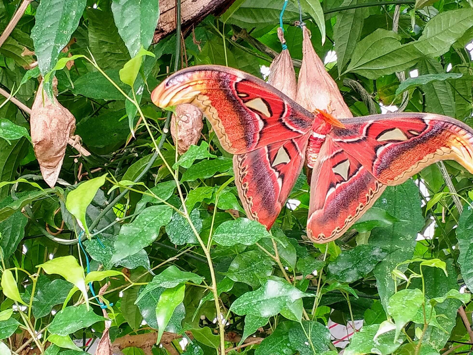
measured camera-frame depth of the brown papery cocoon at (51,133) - 498 millimeters
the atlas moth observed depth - 453 millimeters
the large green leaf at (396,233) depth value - 549 millimeters
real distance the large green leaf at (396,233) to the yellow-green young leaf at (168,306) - 198 millimeters
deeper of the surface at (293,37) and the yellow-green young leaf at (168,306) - the surface at (293,37)
